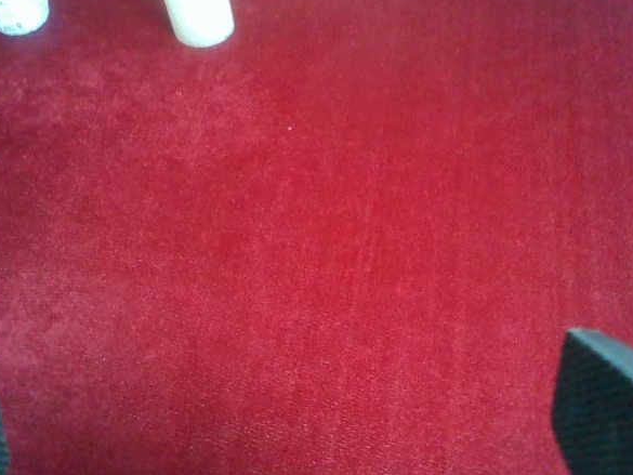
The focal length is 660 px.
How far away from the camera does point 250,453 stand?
35.4 cm

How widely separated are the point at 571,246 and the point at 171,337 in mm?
250

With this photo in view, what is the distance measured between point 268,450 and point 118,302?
0.134 m

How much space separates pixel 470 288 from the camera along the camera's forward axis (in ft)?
1.313

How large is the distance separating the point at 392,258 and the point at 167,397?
15.8 centimetres

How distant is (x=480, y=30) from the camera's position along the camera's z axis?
20.62 inches

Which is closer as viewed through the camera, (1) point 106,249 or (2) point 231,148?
(1) point 106,249

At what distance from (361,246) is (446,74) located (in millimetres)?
165

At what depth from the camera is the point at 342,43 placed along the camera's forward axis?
0.525m

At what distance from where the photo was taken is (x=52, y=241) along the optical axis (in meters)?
0.438

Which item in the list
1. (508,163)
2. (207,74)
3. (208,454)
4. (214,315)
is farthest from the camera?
(207,74)

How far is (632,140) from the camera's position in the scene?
455 millimetres

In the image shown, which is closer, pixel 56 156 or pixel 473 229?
pixel 473 229

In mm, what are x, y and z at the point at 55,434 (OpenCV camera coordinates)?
(-143, 108, 367)

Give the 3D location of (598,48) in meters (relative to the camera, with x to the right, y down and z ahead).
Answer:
(0.213, -0.142, 0.506)

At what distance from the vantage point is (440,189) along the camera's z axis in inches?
17.39

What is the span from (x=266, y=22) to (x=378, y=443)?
1.152 ft

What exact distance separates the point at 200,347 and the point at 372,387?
0.339 ft

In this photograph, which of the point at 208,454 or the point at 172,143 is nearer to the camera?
the point at 208,454

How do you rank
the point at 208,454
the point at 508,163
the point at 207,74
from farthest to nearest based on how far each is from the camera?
the point at 207,74, the point at 508,163, the point at 208,454

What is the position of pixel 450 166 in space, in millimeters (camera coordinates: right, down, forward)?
(91, -49, 452)

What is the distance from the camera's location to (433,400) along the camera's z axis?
36.4 centimetres

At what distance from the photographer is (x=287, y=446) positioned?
1.166 ft
